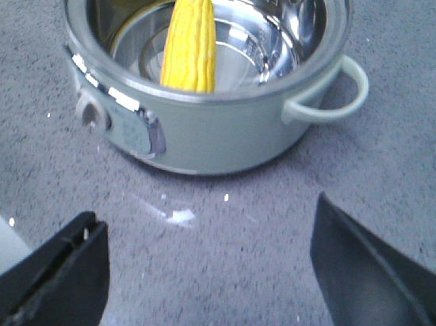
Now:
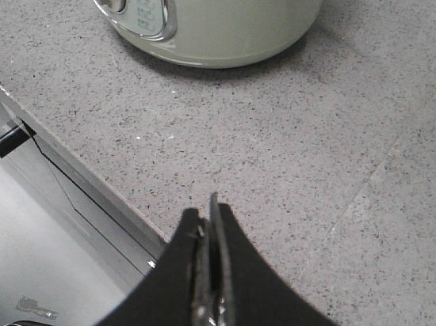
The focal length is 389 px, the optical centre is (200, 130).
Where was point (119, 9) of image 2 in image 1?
[104, 129]
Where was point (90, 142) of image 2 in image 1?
hidden
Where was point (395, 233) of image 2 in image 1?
out of view
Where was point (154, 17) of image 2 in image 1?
[141, 142]
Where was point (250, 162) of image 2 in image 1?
[242, 288]
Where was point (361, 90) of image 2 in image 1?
[361, 194]
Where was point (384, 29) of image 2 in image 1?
[387, 116]
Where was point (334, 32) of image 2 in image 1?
hidden
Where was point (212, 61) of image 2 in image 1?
[203, 173]
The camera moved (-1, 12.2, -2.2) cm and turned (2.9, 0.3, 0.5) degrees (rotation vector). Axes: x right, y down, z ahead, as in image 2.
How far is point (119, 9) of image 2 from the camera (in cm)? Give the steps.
Same point in image 1: (104, 129)
Lens distortion: small
With the camera's turn undone = (104, 129) rotated by (-2.9, -0.3, -0.5) degrees = (102, 150)
Parallax in y = 150 - 9 = 141 px
Pixels from centre = 150 - 130 = 20 px
Depth = (focal length × move down - pixels from centre × move ahead) / parallax = (389 × 12.2 - 20 × (-2.2)) / 141 = (4745.8 - (-44)) / 141 = 4789.8 / 141 = 34.0 cm
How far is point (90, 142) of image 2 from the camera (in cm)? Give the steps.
Same point in image 1: hidden, so can't triangulate
Estimated depth ≈ 35.2 cm
